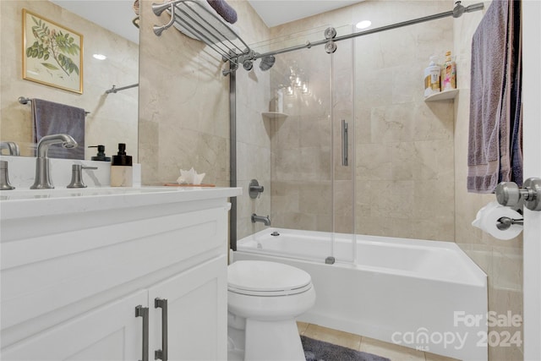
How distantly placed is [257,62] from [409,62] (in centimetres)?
123

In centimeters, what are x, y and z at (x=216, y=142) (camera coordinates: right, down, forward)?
(-39, -27, 192)

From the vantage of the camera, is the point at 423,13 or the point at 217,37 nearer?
the point at 217,37

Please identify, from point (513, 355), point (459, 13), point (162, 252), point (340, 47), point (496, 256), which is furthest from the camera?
point (340, 47)

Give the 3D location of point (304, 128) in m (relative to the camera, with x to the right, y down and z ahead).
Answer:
(0.27, -0.41, 2.12)

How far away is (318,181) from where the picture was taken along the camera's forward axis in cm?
207

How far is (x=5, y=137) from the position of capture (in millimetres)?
813

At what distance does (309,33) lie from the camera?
2.01 m

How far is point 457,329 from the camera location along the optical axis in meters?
1.40

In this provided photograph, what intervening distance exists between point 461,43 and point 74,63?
225 centimetres

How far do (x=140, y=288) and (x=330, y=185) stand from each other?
1626mm

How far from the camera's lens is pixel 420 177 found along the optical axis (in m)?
2.12

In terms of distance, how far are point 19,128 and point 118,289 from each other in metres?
0.68

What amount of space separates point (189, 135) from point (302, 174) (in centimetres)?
93

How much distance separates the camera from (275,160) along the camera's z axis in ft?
7.26

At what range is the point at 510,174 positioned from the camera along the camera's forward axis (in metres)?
0.96

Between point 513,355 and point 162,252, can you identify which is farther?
point 513,355

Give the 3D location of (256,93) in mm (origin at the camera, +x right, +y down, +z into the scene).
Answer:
(-115, -715, 2178)

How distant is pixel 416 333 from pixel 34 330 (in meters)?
1.70

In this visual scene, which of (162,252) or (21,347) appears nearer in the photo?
(21,347)

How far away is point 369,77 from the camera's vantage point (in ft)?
7.52

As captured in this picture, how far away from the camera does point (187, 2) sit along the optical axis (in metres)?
1.33

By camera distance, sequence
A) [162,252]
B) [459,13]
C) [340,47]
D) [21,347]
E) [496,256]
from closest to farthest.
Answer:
1. [21,347]
2. [162,252]
3. [496,256]
4. [459,13]
5. [340,47]
